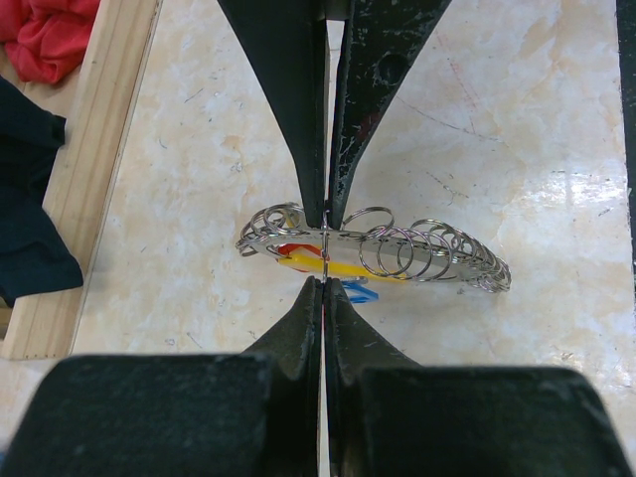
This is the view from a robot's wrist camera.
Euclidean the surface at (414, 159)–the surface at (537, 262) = 10.0 cm
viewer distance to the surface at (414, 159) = 26.3 cm
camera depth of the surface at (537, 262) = 21.9 cm
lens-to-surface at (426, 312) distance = 23.8 cm
